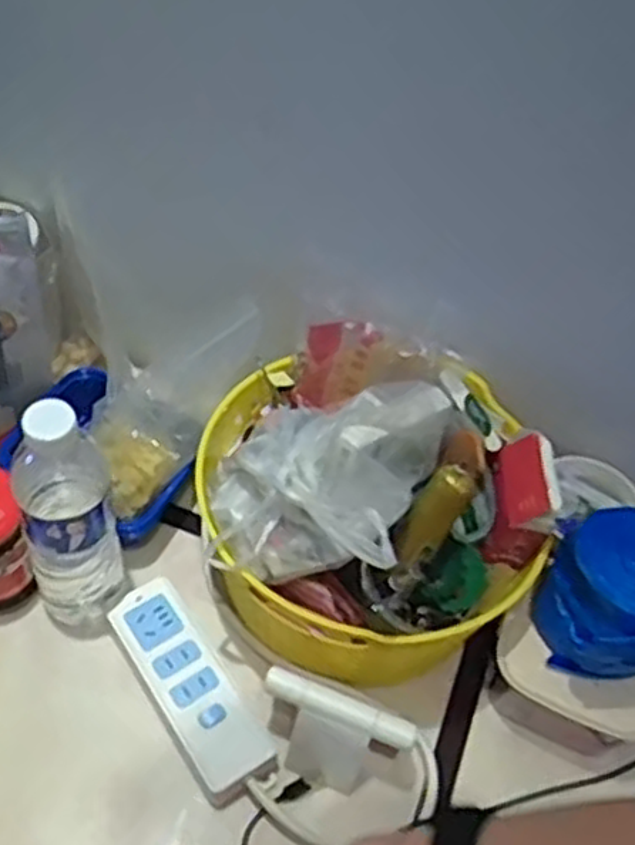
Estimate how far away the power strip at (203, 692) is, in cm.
65.7
